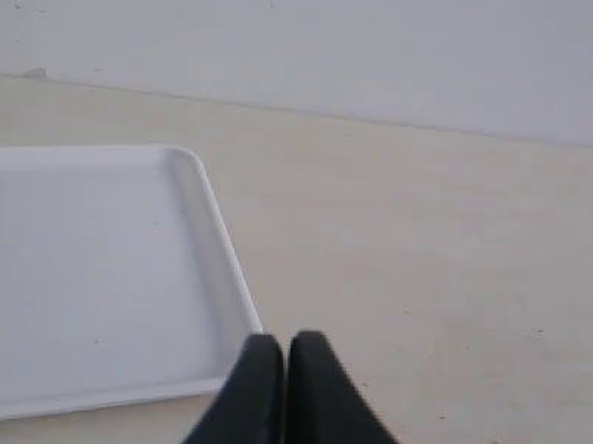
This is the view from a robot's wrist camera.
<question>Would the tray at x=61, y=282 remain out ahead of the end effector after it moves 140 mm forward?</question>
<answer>yes</answer>
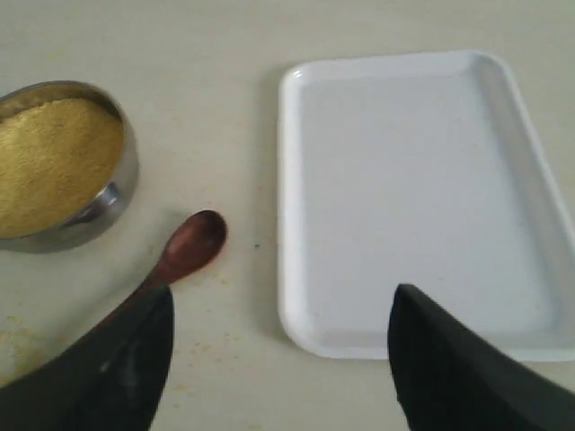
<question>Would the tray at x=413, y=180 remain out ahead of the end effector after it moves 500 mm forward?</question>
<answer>no</answer>
